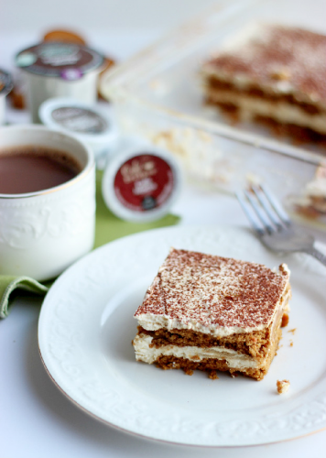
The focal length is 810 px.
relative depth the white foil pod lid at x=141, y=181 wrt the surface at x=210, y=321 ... 115 millimetres
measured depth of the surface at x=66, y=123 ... 492 millimetres
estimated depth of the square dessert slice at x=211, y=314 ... 378 millimetres
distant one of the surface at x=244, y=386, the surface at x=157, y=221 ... the surface at x=157, y=221
